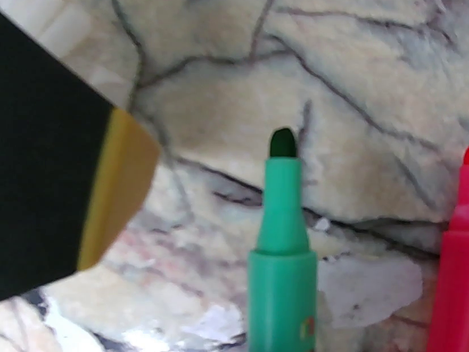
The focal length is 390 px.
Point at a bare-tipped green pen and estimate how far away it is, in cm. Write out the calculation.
Pixel: (281, 245)
Endpoints: (248, 289), (316, 290)
Span in the image = sqrt((316 - 248)^2 + (290 - 289)^2) = 68 px
Physical span ≈ 1.4 cm
Distance = focal length * physical span / span in the image = 390 * 1.4 / 68 = 8.0 cm
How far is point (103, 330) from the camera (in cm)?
12.5
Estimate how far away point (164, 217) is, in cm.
12.6
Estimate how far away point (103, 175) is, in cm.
6.8
